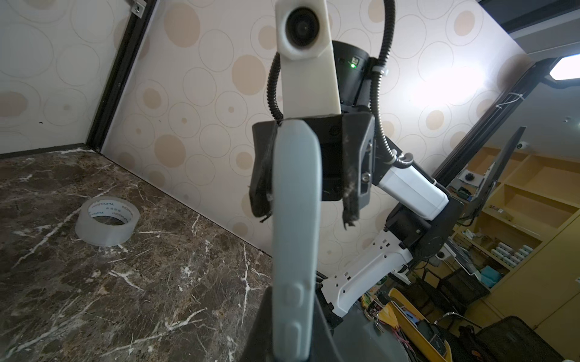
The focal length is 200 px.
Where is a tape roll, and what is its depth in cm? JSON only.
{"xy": [99, 234], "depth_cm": 39.3}
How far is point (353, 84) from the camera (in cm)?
22.1
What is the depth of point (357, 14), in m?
0.57
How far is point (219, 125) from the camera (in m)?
0.66
